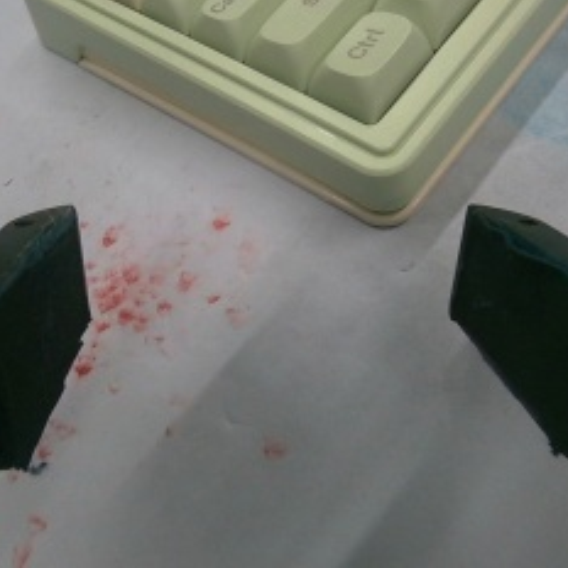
Prompt: What's the minimum gripper opening that fits around the key at pixel x=380, y=55? Reply in plain English.
Response: The key at pixel x=380, y=55 has a width of 0.9 in.

Prompt: From this vantage point, how far off is the key at pixel x=380, y=55? Reply in plain English.
Response: The key at pixel x=380, y=55 lies at roughly 4.3 in from the camera.

